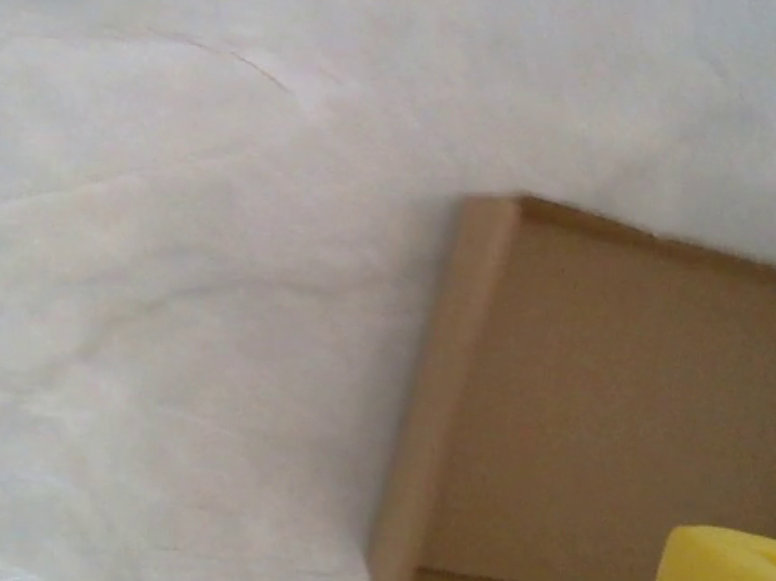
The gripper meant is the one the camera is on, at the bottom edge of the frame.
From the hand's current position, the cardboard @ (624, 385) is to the right.
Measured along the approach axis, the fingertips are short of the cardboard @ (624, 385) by 16.0 cm.
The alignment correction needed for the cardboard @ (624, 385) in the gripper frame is 12.6 cm right and 7.6 cm down.
